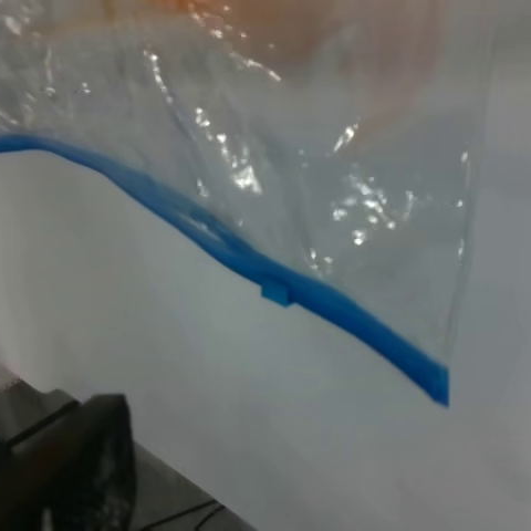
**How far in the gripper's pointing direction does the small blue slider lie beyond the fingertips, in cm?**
7.1

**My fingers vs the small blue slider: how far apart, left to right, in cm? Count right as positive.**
-1.6

